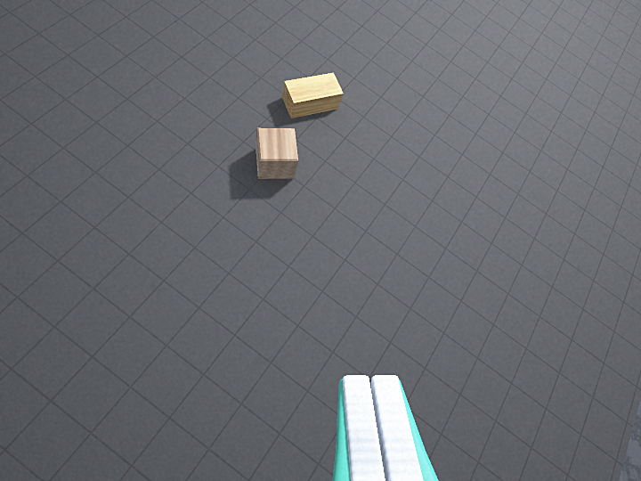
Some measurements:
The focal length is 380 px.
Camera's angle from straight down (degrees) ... 23
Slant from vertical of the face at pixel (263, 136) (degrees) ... 89
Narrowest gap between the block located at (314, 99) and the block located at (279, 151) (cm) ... 3.8
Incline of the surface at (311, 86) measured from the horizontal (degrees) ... 0
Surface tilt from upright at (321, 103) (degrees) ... 0
